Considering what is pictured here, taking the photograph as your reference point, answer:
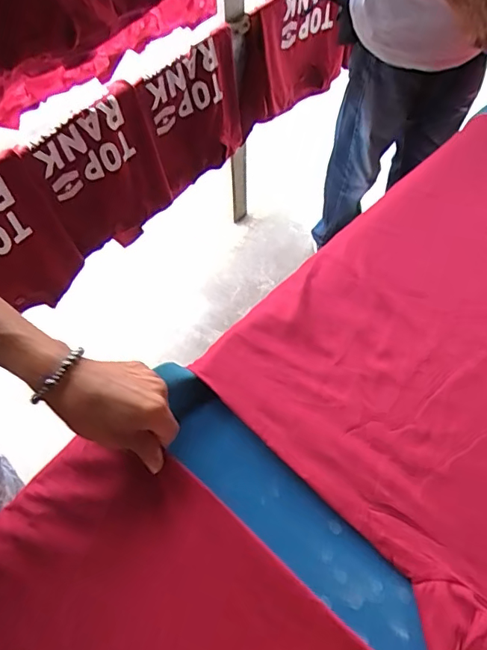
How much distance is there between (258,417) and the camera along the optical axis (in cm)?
47.5

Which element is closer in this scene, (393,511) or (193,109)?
(393,511)

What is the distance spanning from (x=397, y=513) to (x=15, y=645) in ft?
1.085

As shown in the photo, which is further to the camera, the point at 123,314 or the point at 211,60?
the point at 123,314

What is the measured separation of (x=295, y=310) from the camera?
55.4 cm

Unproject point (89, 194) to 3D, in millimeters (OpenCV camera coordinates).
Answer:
(-356, -302, 1143)

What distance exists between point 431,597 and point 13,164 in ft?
3.245

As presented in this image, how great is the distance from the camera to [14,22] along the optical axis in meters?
0.791

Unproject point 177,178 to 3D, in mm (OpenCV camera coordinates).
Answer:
(-180, -399, 1349)

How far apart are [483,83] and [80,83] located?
133.2cm

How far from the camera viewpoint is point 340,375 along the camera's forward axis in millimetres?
516

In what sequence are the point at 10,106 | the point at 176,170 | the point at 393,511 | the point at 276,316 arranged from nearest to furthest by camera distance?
1. the point at 393,511
2. the point at 276,316
3. the point at 176,170
4. the point at 10,106

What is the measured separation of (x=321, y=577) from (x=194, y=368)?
22.0 centimetres

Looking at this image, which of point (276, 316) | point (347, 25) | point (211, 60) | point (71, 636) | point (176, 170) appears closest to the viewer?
point (71, 636)

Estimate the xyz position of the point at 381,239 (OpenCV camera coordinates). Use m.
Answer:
(0.174, -0.107, 0.624)

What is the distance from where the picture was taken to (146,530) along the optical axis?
42.1 cm

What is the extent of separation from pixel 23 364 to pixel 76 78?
5.369 feet

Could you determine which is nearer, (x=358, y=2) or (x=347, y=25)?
(x=358, y=2)

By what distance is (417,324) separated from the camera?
557mm

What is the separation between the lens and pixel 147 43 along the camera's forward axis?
1.810m

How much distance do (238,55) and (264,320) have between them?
3.315 feet

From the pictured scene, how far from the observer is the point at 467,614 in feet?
1.300

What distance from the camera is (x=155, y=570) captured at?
1.347 ft
